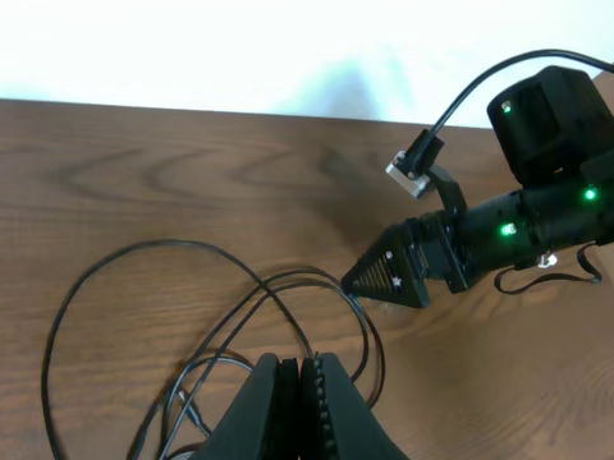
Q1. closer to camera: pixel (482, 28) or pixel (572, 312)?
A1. pixel (482, 28)

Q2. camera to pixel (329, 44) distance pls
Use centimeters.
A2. approx. 52 cm

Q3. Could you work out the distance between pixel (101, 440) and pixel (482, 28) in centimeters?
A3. approx. 66 cm

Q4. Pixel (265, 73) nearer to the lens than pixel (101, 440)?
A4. no

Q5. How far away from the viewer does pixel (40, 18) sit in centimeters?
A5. approx. 38 cm

